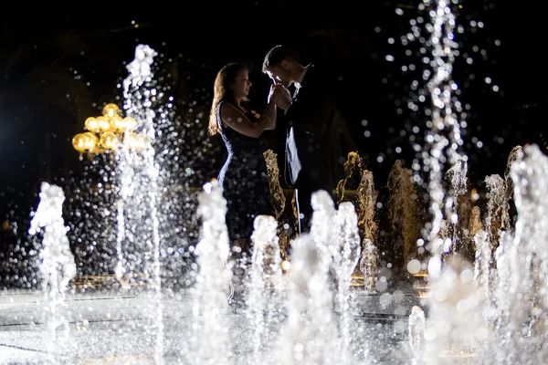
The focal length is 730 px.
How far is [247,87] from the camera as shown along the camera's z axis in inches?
165

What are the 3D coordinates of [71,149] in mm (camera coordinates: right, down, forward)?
(-5171, -852, 18562)

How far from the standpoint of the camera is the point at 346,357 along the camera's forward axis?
2.71 metres

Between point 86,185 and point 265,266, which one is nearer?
point 265,266

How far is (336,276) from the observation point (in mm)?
5379

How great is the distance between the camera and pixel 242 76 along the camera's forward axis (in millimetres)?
4133

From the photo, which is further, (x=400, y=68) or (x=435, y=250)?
(x=400, y=68)

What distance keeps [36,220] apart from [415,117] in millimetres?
9747

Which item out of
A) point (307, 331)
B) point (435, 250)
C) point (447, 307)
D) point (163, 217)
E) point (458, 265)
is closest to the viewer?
point (447, 307)

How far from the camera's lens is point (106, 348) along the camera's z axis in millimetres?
3100

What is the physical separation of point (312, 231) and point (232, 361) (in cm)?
120

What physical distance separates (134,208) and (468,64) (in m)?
7.97

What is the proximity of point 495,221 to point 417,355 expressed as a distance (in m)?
7.92

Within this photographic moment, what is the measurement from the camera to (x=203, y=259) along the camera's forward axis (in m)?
4.21

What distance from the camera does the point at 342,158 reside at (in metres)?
3.94

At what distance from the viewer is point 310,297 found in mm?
3404

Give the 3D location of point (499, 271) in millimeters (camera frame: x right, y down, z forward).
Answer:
(1917, 758, 6184)

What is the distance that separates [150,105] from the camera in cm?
2078

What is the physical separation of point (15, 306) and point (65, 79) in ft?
41.1

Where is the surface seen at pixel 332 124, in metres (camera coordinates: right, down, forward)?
(0.31, -0.31, 3.83)

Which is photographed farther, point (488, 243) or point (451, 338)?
point (488, 243)

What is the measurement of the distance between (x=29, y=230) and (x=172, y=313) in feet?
38.0

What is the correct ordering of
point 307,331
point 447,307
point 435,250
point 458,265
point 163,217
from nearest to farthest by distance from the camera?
point 447,307
point 307,331
point 458,265
point 435,250
point 163,217
